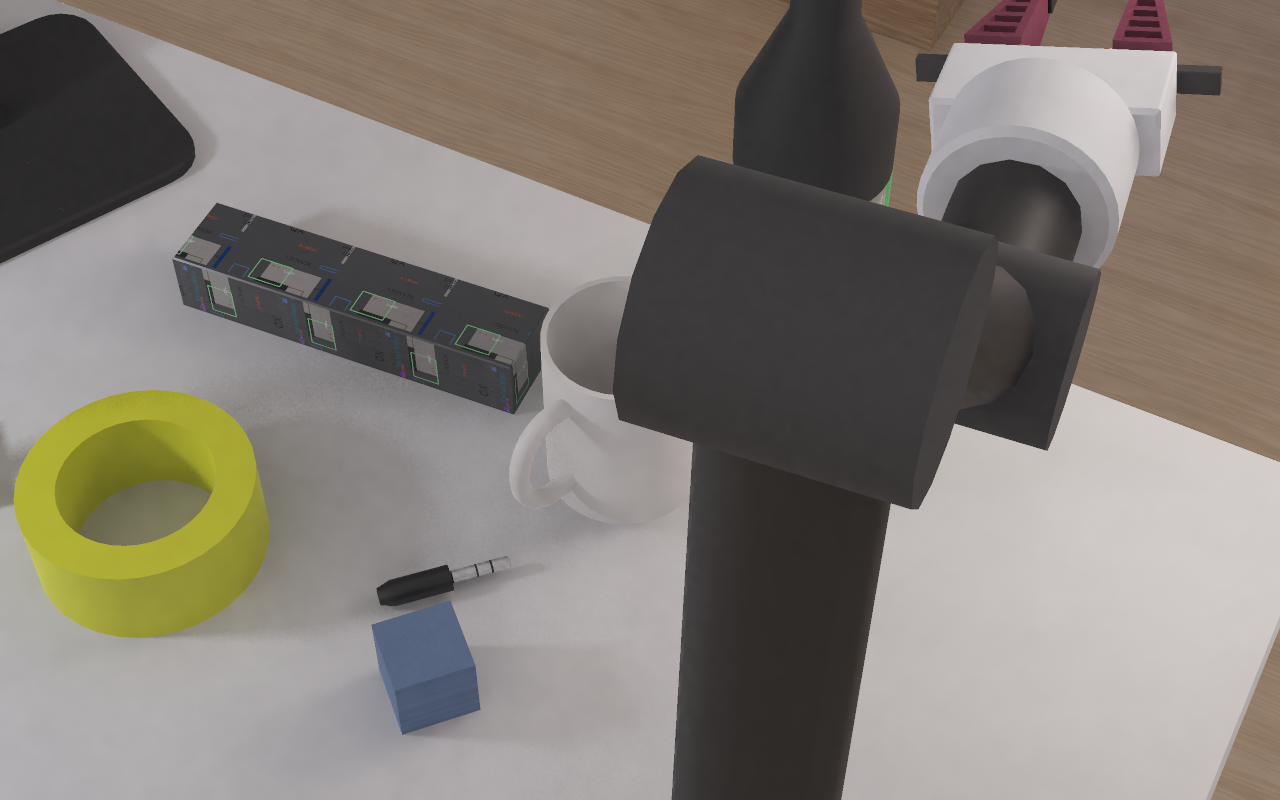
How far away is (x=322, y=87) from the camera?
2535mm

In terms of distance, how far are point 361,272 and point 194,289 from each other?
0.310ft

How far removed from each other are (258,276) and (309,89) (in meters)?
1.484

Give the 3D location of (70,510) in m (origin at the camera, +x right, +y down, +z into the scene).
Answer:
(-0.278, 0.054, 1.019)

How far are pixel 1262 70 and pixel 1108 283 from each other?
1.409 feet

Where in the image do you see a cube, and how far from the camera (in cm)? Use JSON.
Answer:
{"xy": [426, 667], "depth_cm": 93.9}

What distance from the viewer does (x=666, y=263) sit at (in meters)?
0.442

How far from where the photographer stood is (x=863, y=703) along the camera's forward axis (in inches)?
38.22

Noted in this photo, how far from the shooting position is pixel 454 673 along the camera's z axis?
0.938 metres

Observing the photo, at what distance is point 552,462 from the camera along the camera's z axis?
1.036 meters

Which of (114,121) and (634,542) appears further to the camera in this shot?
(114,121)

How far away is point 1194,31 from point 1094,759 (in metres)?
1.827

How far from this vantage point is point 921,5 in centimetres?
252.9

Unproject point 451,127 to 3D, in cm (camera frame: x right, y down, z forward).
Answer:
(-22.4, -32.4, 248.9)

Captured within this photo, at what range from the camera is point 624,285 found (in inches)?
39.98

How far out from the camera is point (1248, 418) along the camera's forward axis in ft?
7.213

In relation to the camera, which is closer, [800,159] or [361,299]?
[800,159]
